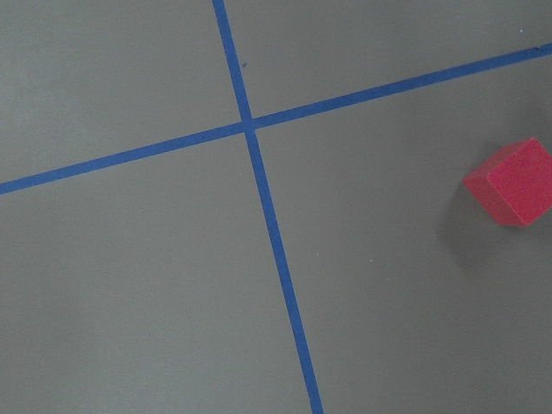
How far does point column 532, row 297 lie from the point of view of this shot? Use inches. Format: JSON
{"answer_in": 14.3}
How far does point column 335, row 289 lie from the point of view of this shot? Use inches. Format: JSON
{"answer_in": 14.7}
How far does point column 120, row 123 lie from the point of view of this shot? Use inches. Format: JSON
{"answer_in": 15.2}
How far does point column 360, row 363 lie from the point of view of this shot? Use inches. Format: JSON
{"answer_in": 14.6}
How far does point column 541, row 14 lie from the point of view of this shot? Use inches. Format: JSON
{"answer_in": 14.2}
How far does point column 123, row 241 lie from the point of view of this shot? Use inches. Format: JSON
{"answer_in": 15.2}
